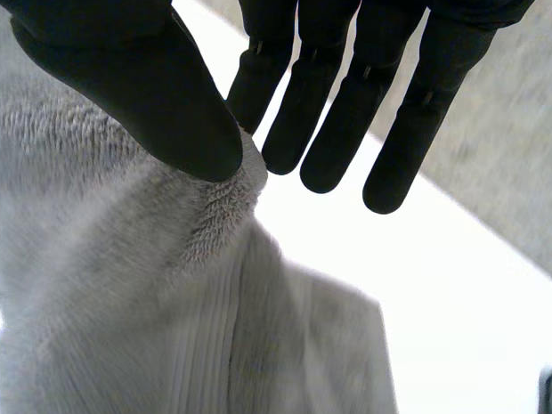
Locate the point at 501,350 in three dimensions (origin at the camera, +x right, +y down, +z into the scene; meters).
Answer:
(0.217, 0.138, 0.337)

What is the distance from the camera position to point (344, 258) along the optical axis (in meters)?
0.330

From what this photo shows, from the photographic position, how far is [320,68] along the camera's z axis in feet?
0.427

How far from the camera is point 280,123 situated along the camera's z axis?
135mm

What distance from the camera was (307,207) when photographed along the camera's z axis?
0.367m

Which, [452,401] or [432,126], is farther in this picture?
[452,401]

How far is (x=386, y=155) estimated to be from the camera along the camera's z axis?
0.402 feet

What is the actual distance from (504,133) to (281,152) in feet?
1.761

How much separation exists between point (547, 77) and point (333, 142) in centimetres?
53.1

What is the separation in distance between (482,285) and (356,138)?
0.375 meters

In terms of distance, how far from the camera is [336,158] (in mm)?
130

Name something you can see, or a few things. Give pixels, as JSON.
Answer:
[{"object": "towel", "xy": [155, 286]}]

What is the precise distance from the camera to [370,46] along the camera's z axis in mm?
117

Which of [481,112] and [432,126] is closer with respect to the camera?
[432,126]

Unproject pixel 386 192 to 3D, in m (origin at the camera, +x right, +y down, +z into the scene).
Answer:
(0.039, -0.005, 0.122)

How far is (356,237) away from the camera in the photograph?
36.6 cm

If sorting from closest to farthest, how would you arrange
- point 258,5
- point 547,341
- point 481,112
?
point 258,5
point 547,341
point 481,112

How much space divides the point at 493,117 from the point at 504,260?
21.9 centimetres
